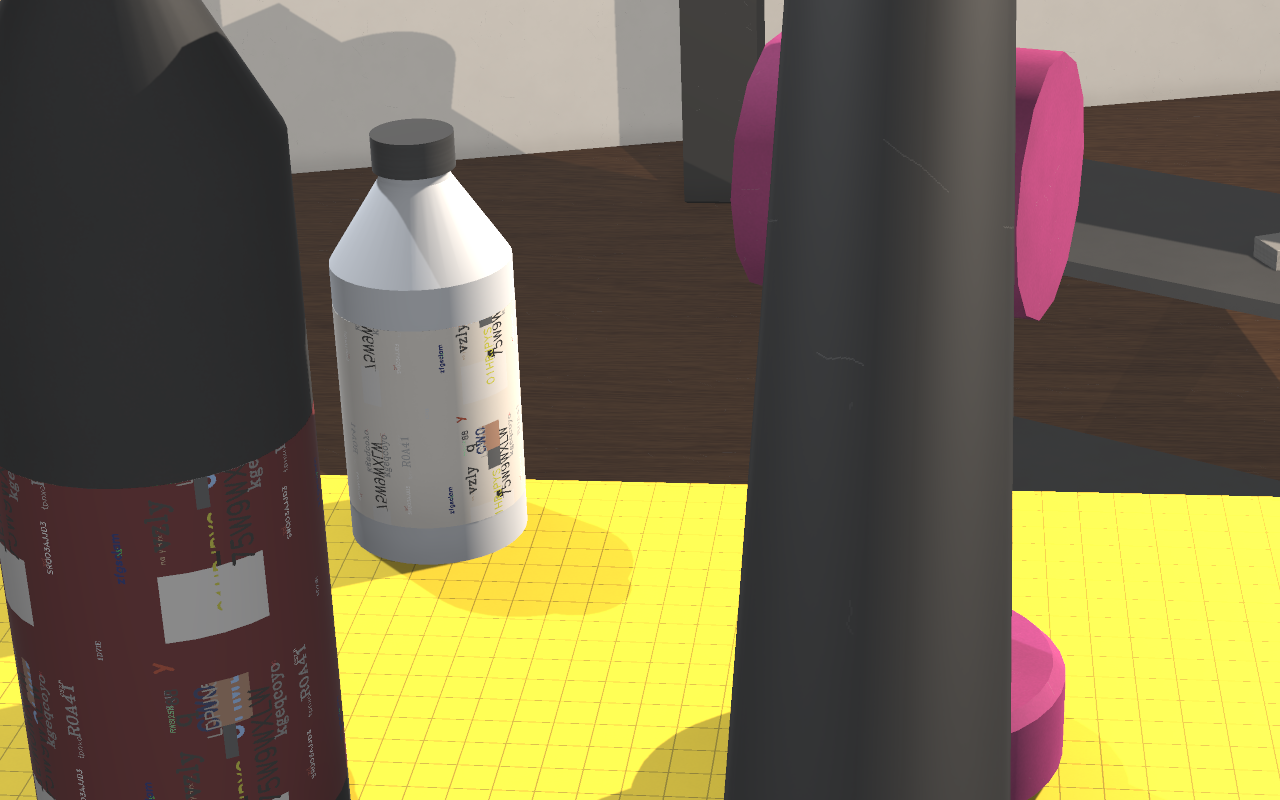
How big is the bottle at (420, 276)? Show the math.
True size ≈ 16.2 cm
Edges: (411, 119), (439, 563)
Size in pixels = √((439 − 411)² + (563 − 119)²) = 445 px
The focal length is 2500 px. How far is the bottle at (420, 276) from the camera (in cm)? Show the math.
Distance = focal length × true size ÷ size in pixels = 2500 × 16.2 ÷ 445 = 91.0 cm
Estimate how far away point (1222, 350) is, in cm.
331.9
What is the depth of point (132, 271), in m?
0.610
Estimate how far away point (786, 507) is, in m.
0.527
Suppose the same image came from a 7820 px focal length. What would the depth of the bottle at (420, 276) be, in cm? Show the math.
Distance = focal length × true size ÷ size in pixels = 7820 × 16.2 ÷ 445 = 284.7 cm
